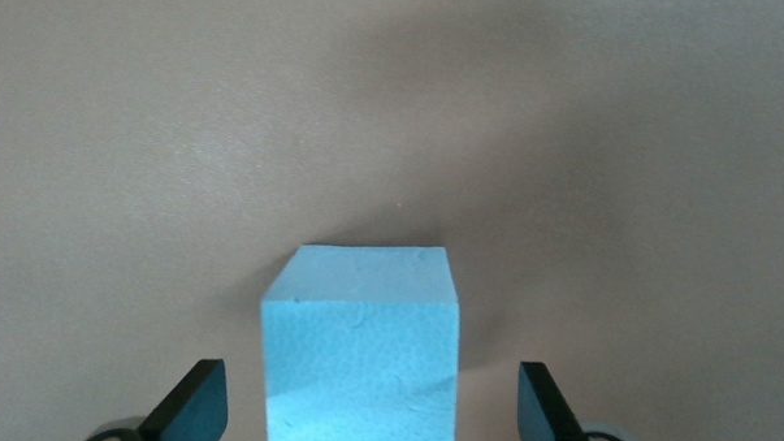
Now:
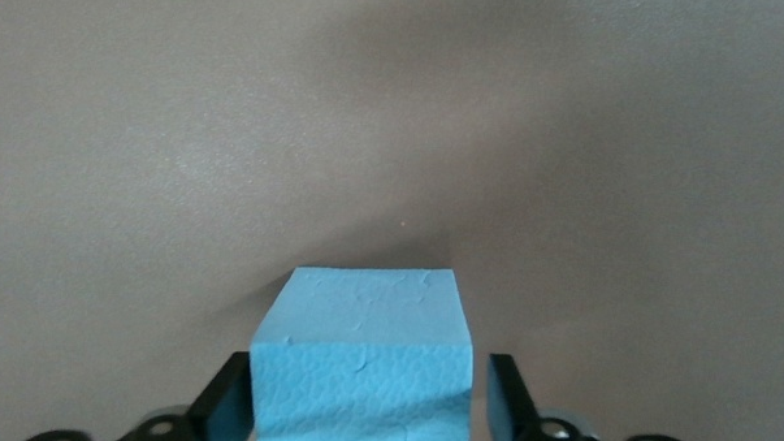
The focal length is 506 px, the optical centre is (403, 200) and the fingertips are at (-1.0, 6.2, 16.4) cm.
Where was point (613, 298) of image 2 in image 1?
[592, 274]
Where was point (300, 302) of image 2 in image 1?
[305, 271]
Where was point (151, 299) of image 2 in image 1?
[168, 275]
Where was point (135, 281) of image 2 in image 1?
[154, 258]
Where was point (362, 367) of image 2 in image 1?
[360, 323]
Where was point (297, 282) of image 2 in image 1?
[302, 256]
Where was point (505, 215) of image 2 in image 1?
[492, 197]
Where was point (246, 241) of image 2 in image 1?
[255, 221]
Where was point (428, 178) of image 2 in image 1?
[422, 164]
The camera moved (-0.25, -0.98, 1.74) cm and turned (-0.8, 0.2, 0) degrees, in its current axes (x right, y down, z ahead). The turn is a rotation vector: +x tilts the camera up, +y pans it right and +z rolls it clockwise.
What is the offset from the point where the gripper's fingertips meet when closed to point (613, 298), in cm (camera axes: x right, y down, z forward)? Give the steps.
In image 1: (592, 274)
Lens distortion: small
Corrected for the turn = (592, 274) rotated by (0.8, -0.2, 0) degrees = (590, 267)
Disparity in y = 267 − 298 = -31 px
Pixels from centre = 267 − 200 = 67 px
Depth = (focal length × move down − pixels from centre × move ahead) / disparity = (506 × (-0.98) − 67 × 1.74) / (-31) = (-495.88 − 116.58) / (-31) = -612.46 / (-31) = 19.8 cm
Right of the camera = (x − centre x) × depth / focal length = (613 − 403) × 19.8 / 506 = 8.2 cm
Down from the camera = (y − centre y) × depth / focal length = (298 − 200) × 19.8 / 506 = 3.8 cm
From the fingertips = (right, down, depth) − fingertips = (8.2, 3.8, 19.8) − (-1.0, 6.2, 16.4) = (9.2, -2.4, 3.4) cm
If I closed now, would that point be between the fingertips? no
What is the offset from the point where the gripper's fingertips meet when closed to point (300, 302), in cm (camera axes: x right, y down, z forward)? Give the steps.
In image 1: (305, 271)
Lens distortion: small
Corrected for the turn = (305, 271) rotated by (0.8, -0.2, 0) degrees = (303, 264)
Disparity in y = 264 − 302 = -38 px
Pixels from centre = 264 − 200 = 64 px
Depth = (focal length × move down − pixels from centre × move ahead) / disparity = (506 × (-0.98) − 64 × 1.74) / (-38) = (-495.88 − 111.36) / (-38) = -607.24 / (-38) = 16.0 cm
Right of the camera = (x − centre x) × depth / focal length = (300 − 403) × 16.0 / 506 = -3.3 cm
Down from the camera = (y − centre y) × depth / focal length = (302 − 200) × 16.0 / 506 = 3.2 cm
From the fingertips = (right, down, depth) − fingertips = (-3.3, 3.2, 16.0) − (-1.0, 6.2, 16.4) = (-2.3, -3.0, -0.4) cm
If I closed now, would that point be between the fingertips? no
